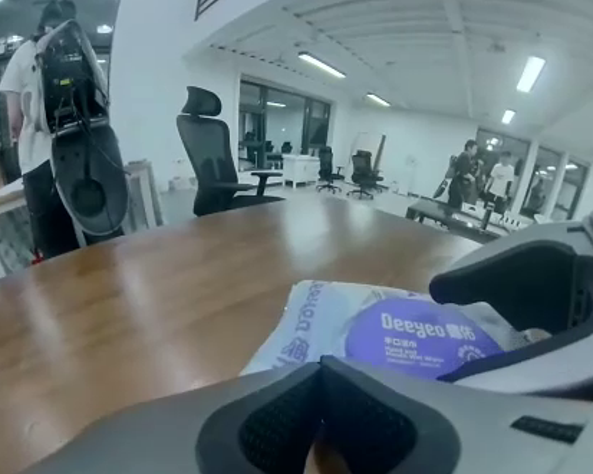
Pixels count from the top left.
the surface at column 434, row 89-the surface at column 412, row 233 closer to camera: surface at column 412, row 233
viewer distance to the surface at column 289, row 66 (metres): 4.00
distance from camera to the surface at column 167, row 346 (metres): 0.14
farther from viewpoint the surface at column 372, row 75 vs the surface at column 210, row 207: surface at column 372, row 75
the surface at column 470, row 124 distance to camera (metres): 4.24
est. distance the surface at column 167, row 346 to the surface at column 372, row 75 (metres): 5.15
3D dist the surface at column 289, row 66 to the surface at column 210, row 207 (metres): 4.46
